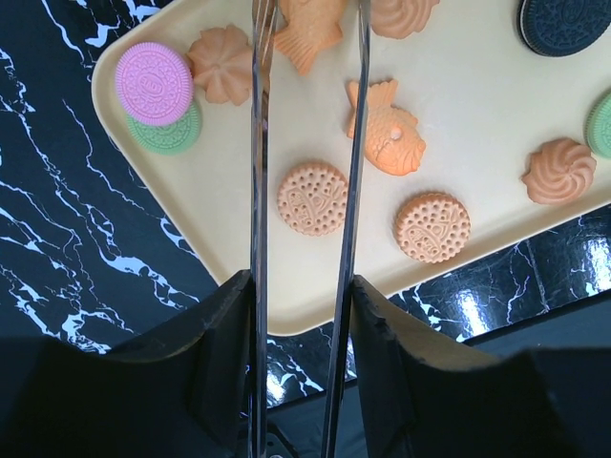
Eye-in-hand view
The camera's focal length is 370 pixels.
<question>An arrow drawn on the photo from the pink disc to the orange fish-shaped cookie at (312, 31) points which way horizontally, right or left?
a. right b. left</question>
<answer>a.</answer>
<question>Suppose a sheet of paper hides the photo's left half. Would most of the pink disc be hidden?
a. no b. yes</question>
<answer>b.</answer>
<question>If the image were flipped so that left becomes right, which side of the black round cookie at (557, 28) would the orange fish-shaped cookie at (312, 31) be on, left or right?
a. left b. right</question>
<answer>b.</answer>
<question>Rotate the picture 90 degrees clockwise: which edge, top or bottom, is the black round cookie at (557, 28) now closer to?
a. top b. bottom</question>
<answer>b.</answer>
